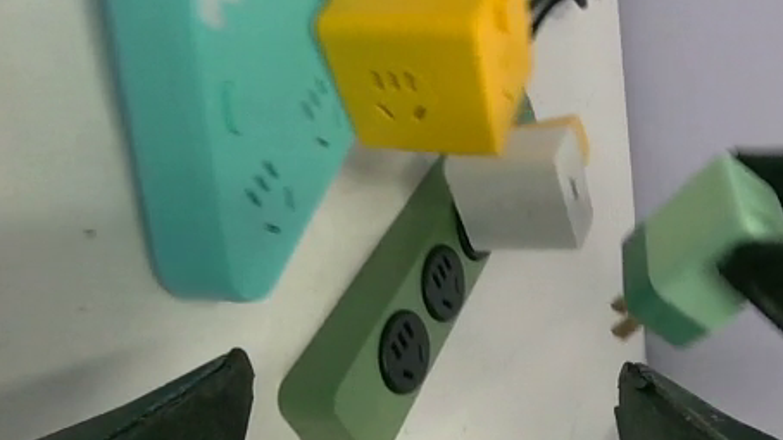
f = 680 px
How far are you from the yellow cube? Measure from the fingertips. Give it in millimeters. 127 mm
